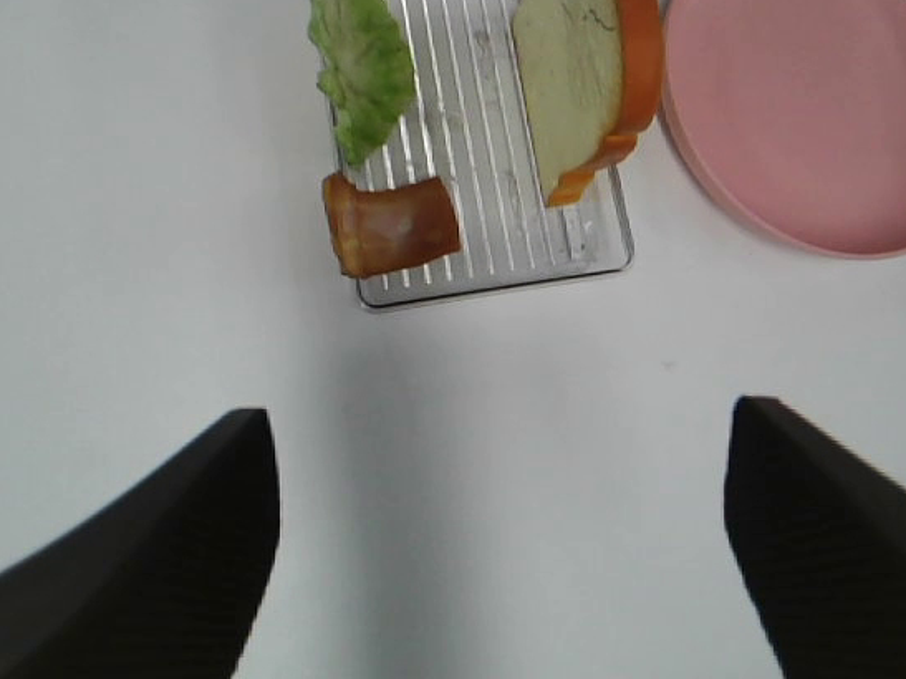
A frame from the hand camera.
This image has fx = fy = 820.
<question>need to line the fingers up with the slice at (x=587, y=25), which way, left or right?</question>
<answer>Right, that's it.</answer>
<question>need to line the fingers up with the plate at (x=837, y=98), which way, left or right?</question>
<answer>Right, that's it.</answer>
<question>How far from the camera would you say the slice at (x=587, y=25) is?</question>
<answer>Its depth is about 13.7 in.</answer>
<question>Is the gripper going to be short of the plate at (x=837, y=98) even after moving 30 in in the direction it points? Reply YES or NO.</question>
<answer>NO</answer>
